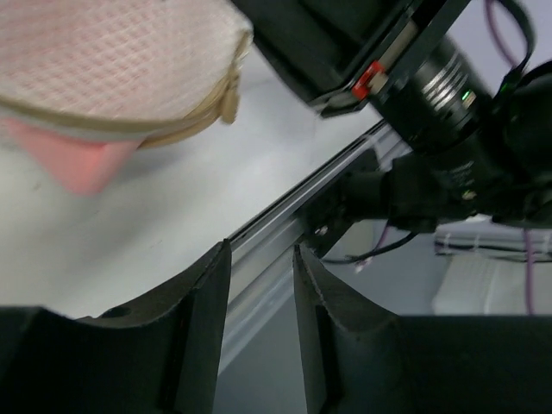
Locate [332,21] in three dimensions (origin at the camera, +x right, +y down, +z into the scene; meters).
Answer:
(0.028, -0.091, 0.163)

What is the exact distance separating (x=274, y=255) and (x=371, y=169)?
221mm

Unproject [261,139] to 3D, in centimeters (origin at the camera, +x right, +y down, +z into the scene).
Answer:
(-1.4, -7.4, 35.9)

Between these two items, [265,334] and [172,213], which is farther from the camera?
[265,334]

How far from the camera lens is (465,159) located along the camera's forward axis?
0.663ft

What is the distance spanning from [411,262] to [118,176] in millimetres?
539

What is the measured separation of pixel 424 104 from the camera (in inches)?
7.27

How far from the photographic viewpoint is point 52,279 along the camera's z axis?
0.221 meters

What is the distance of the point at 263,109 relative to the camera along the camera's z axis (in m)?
0.360

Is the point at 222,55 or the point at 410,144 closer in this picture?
the point at 222,55

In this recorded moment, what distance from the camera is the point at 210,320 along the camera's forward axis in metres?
0.110

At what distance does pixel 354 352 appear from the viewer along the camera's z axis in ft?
0.154

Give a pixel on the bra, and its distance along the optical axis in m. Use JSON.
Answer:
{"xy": [73, 159], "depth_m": 0.135}

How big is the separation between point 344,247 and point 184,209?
0.248 metres

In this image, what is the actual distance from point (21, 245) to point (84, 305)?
0.188 ft

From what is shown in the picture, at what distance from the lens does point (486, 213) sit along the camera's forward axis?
0.238 metres

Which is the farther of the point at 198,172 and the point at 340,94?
the point at 198,172

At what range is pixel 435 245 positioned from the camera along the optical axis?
0.710 m
